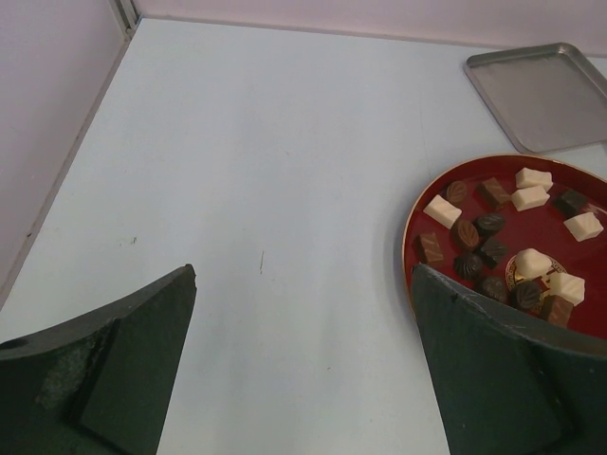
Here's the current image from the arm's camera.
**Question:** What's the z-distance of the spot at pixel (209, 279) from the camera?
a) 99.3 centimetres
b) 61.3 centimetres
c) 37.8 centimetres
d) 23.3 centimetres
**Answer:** c

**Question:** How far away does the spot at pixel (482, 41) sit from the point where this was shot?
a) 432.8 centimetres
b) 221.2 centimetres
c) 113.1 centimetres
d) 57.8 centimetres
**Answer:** d

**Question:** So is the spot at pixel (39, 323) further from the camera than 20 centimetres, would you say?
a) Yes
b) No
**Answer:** a

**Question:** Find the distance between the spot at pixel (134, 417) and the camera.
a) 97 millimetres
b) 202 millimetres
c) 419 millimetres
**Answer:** a

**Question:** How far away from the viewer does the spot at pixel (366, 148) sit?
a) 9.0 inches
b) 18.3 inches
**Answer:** b

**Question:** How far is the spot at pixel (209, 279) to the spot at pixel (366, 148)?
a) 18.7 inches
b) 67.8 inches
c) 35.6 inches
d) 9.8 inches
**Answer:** d

